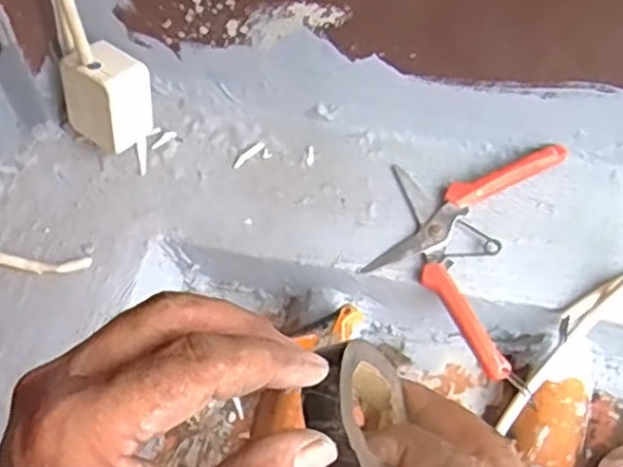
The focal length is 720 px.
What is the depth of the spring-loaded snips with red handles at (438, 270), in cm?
54.4
